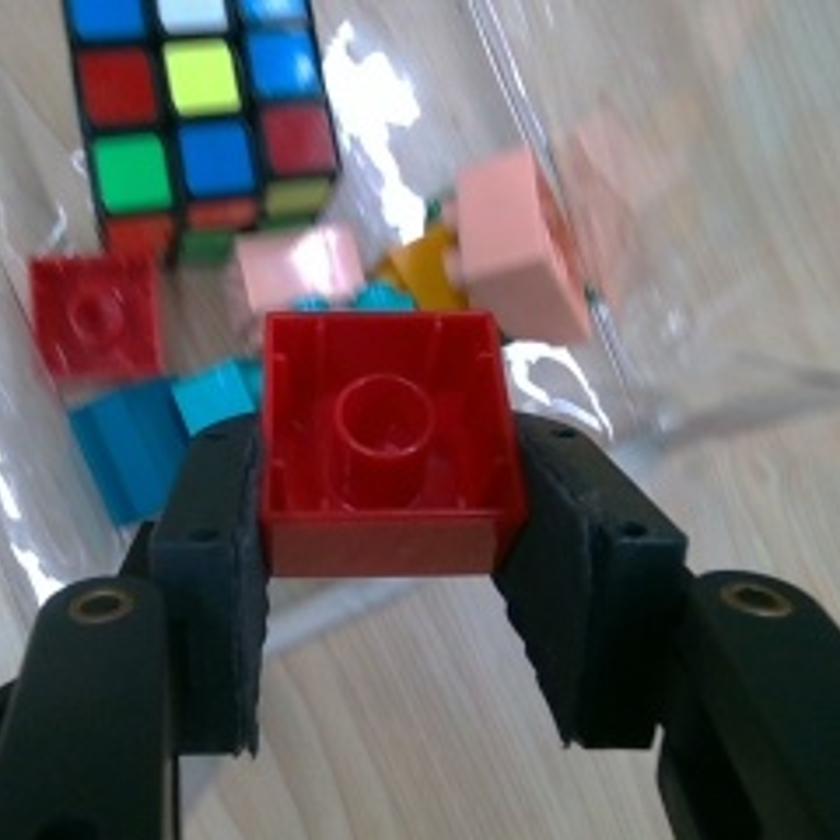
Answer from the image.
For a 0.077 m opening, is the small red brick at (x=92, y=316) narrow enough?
yes
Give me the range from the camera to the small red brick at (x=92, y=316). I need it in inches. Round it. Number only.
8
